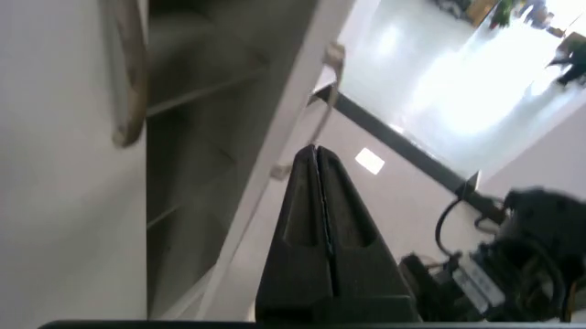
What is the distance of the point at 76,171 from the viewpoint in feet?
0.516

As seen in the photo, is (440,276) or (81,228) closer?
(81,228)

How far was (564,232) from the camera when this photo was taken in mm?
242

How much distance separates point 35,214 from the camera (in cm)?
14.5

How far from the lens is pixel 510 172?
121.9 cm

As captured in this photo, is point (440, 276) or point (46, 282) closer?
point (46, 282)

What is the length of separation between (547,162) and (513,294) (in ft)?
4.007

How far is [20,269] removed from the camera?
154mm

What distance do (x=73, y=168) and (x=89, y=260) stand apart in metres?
0.085

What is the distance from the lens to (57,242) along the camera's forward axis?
0.168m

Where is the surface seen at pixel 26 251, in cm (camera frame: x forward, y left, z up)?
(15.1, 13.5, -4.2)

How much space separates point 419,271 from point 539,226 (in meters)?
0.110

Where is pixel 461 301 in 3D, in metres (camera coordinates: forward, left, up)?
(0.268, -0.151, -0.119)

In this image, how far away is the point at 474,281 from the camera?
0.227 metres

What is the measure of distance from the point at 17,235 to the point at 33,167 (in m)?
0.035

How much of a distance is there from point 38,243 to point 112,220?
2.00 inches

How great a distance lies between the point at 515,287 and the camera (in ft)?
0.711

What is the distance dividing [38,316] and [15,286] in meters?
0.048

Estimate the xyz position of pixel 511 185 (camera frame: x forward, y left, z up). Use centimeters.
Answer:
(122.2, -89.4, -6.7)

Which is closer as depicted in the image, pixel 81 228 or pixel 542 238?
pixel 81 228

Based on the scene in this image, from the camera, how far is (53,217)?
156mm
